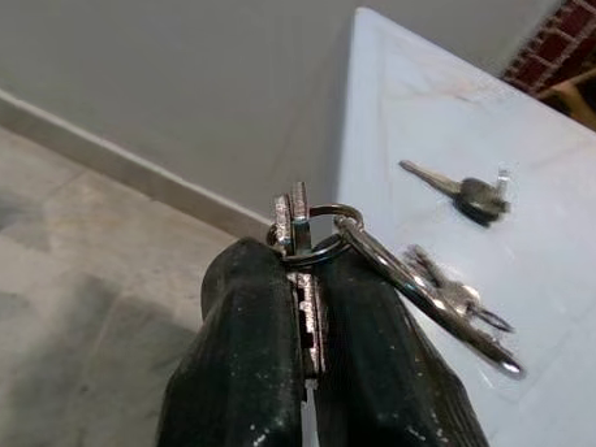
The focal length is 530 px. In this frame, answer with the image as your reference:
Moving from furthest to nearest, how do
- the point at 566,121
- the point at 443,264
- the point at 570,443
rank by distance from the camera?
the point at 566,121, the point at 443,264, the point at 570,443

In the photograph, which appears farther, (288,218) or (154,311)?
(154,311)

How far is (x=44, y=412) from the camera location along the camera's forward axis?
0.857 meters

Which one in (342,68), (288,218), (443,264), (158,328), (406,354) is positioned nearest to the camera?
(406,354)

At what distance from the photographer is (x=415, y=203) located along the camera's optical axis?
0.352m

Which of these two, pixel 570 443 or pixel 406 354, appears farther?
pixel 570 443

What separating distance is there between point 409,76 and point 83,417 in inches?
29.86

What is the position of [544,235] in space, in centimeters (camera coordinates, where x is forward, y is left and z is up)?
(40.5, -18.4, -0.9)

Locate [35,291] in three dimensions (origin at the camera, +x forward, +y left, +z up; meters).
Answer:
(0.981, 0.500, -0.130)

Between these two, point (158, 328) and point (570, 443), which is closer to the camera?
point (570, 443)

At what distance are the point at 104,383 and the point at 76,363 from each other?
0.064 m

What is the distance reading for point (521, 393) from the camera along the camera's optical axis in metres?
0.268

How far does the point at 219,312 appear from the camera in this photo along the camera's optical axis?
7.0 centimetres

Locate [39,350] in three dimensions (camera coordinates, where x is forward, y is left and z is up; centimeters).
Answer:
(91.3, 46.1, -22.6)

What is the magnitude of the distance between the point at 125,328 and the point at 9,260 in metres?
0.262

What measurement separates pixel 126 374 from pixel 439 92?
741 mm

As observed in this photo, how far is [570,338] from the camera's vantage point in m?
0.326

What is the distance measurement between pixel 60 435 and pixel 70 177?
1.997 feet

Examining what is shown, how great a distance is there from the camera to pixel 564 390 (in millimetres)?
287

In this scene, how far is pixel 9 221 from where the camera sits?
3.479ft

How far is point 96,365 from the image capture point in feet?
3.074

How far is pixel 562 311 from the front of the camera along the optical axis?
344 mm

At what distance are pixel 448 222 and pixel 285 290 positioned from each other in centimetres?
29.6
